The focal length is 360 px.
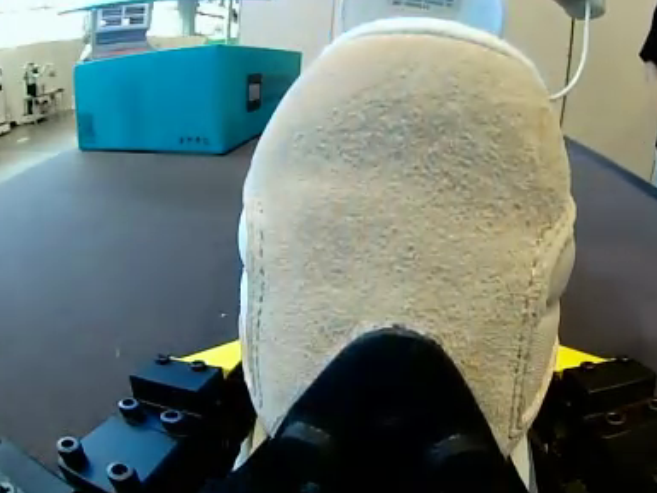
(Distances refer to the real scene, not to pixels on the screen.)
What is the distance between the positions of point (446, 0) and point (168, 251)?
0.221 meters

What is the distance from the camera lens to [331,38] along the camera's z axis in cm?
220.7

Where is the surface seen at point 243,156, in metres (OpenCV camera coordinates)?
(-0.111, -0.111, 0.440)

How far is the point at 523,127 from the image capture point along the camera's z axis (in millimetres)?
58

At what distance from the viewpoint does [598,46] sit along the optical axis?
1453 millimetres

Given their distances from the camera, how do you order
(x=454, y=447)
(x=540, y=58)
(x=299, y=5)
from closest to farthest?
(x=454, y=447), (x=540, y=58), (x=299, y=5)

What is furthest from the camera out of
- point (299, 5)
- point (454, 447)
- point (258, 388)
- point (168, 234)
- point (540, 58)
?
point (299, 5)

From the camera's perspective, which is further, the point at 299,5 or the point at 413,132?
the point at 299,5

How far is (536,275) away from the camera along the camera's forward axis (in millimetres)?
61

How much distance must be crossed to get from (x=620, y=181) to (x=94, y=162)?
2.500ft

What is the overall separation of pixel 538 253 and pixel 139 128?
523mm

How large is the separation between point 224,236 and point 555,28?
2.251m

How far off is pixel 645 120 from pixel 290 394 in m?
2.596

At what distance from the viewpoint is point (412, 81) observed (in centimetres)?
5.8

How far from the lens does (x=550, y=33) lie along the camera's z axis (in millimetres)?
1543

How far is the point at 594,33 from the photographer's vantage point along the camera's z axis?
1.421 meters

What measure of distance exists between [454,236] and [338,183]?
23 millimetres

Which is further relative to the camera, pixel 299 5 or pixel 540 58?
pixel 299 5

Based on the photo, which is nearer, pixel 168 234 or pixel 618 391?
pixel 618 391

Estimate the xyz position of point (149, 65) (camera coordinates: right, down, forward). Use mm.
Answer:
(-251, -226, 396)

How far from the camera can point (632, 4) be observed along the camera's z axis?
3.980ft

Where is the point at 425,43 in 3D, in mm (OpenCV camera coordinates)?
(17, -37, 57)

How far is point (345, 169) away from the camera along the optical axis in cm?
6.4
